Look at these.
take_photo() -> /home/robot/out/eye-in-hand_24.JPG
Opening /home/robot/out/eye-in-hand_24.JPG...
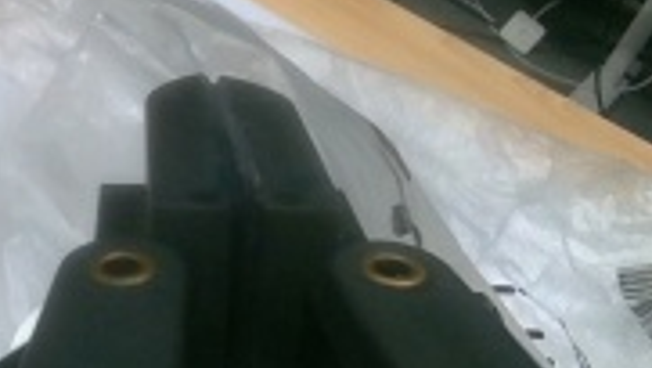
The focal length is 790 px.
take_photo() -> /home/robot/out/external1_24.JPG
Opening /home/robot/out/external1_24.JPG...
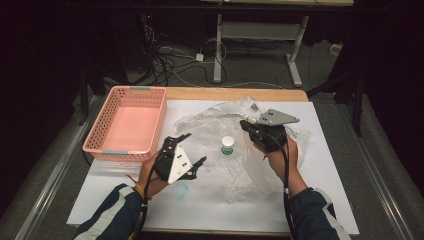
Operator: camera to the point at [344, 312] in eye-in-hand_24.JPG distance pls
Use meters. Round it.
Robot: about 0.07 m
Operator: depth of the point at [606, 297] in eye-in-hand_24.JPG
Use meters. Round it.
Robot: about 0.34 m
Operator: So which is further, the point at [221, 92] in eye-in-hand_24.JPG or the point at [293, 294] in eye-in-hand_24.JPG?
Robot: the point at [221, 92] in eye-in-hand_24.JPG
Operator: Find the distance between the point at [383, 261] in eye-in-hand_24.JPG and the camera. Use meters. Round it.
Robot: about 0.08 m
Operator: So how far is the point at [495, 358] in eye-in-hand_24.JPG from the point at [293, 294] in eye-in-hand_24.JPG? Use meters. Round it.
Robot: about 0.02 m
